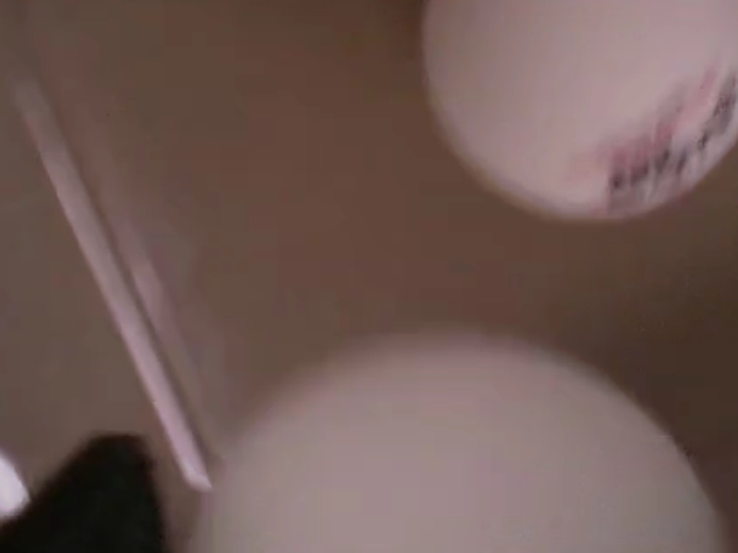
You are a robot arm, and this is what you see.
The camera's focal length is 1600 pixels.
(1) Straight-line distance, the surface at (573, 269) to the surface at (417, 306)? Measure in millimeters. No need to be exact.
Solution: Close to 21 mm.
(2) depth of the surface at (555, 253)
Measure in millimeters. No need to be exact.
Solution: Estimated at 206 mm.
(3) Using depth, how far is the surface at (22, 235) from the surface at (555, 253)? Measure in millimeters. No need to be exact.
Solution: My estimate is 66 mm.
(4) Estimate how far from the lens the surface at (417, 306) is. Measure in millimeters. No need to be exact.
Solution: Roughly 204 mm.
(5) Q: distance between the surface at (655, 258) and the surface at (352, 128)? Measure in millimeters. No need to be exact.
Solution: Close to 44 mm.
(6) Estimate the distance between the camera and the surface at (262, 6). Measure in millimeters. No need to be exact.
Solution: Roughly 193 mm from the viewpoint.
